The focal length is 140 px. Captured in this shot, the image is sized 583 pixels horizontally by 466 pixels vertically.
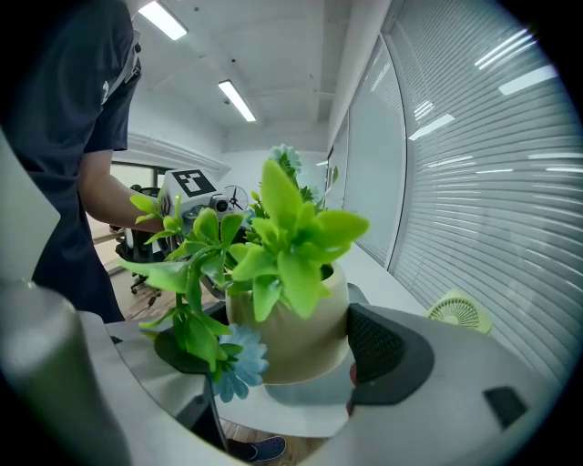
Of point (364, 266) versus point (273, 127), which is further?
point (273, 127)

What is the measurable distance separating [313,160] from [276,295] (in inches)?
137.02

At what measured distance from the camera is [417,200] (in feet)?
1.405

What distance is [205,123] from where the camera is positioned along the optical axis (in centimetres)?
240.1

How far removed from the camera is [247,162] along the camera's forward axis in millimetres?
3219

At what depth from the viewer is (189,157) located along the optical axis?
2198mm

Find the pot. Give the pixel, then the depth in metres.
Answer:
(301, 336), 0.073 metres

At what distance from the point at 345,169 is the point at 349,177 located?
0.197 meters

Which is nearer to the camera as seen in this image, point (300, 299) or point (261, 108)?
point (300, 299)

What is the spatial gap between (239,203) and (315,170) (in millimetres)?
1986

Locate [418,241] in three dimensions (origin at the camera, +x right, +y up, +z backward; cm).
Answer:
(49.2, -3.0, -41.9)

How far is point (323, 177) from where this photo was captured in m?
3.081

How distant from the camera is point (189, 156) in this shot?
85.83 inches

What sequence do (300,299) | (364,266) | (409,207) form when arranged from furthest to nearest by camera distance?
(364,266) > (409,207) > (300,299)

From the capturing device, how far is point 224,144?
3.184 m

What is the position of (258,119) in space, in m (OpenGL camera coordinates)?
(-0.791, 2.798, -2.765)

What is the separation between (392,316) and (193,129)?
3791 mm

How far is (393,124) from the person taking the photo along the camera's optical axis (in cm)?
51.6
